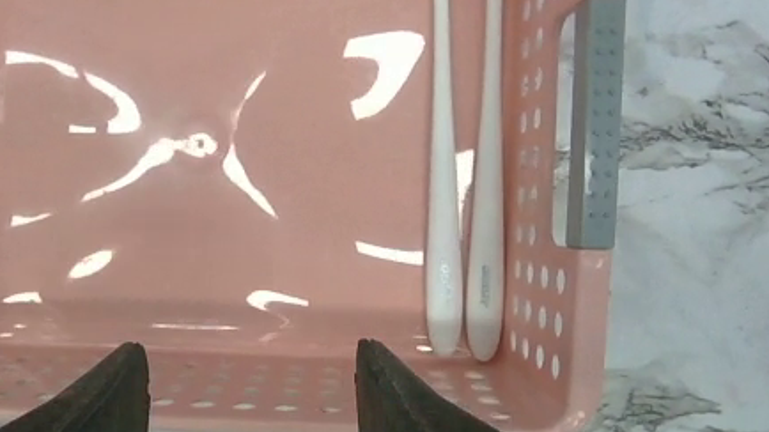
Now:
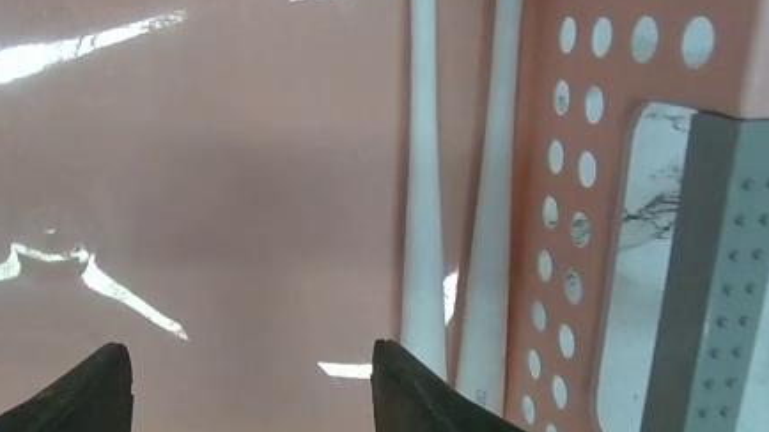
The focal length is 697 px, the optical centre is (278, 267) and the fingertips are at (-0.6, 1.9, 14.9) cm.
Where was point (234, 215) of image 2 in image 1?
[318, 134]
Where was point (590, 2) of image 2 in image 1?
out of view
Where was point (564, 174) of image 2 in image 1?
[529, 92]
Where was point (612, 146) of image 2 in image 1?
[548, 53]
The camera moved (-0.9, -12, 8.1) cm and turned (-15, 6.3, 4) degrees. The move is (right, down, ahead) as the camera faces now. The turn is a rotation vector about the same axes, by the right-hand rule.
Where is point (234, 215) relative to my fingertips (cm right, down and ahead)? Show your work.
Match in image 1: (318, 134)
Lens distortion: small
Corrected for the turn = (318, 134) rotated by (15, -6.3, -4) degrees = (224, -70)
Parallax in y = -70 - 215 = -285 px
Pixels from centre = -70 - 267 = -337 px
Depth = (focal length × move down - pixels from centre × move ahead) / parallax = (697 × (-12) - (-337) × 8.1) / (-285) = (-8364 - (-2729.7)) / (-285) = -5634.3 / (-285) = 19.8 cm
Right of the camera = (x - centre x) × depth / focal length = (234 - 278) × 19.8 / 697 = -1.2 cm
Down from the camera = (y - centre y) × depth / focal length = (215 - 267) × 19.8 / 697 = -1.5 cm
Offset = (right, down, depth) - fingertips = (-1.2, -1.5, 19.8) - (-0.6, 1.9, 14.9) = (-0.6, -3.4, 4.9) cm
Between the fingers? no
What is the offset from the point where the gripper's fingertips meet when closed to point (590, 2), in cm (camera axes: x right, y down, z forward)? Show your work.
Match in image 1: out of view, so can't triangulate
Depth ≈ 15.4 cm
Right of the camera = (x - centre x) × depth / focal length = (590 - 278) × 15.4 / 697 = 6.9 cm
Down from the camera = (y - centre y) × depth / focal length = (2 - 267) × 15.4 / 697 = -5.9 cm
Offset = (right, down, depth) - fingertips = (6.9, -5.9, 15.4) - (-0.6, 1.9, 14.9) = (7.5, -7.8, 0.5) cm
Between the fingers? no
